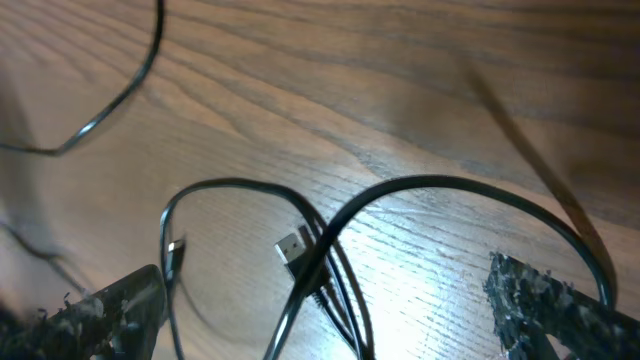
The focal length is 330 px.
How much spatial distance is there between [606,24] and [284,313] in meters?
0.20

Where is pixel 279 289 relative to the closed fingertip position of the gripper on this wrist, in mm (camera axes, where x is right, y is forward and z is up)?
(-23, 105, -33)

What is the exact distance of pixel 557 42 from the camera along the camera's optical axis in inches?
4.46

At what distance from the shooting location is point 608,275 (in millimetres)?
117

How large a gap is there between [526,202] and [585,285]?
0.04 m

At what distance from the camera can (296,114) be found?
0.17 meters

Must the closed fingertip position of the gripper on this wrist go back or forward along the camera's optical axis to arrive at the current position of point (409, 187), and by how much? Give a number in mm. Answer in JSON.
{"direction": "forward", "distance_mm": 54}

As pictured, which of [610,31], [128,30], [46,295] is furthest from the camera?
[46,295]

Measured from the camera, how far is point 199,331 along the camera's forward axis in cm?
24.8

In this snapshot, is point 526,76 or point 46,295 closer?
point 526,76

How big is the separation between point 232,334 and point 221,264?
5.3cm

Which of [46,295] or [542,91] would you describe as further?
[46,295]

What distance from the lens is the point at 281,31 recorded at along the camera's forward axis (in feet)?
0.55

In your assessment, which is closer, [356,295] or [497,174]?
[497,174]

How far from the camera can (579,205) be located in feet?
0.39

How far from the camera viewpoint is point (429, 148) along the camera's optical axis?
5.56 inches

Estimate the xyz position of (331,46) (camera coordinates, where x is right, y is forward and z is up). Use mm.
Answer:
(7, 155, 63)

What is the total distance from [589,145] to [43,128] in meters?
0.43

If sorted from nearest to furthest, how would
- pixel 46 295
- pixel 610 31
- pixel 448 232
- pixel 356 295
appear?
pixel 610 31, pixel 448 232, pixel 356 295, pixel 46 295

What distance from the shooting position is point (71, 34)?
26.6 cm

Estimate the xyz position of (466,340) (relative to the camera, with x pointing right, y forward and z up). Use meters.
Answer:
(0.068, 0.147, -0.074)

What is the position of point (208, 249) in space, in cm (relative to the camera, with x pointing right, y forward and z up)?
(-7.6, 22.7, -5.0)

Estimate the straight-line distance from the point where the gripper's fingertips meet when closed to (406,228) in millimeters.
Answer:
72

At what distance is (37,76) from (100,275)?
20.2 centimetres

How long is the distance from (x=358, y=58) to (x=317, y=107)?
3.1 cm

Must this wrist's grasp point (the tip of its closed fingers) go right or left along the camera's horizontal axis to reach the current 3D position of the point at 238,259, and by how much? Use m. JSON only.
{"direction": "left", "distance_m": 0.051}

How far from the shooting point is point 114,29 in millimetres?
237
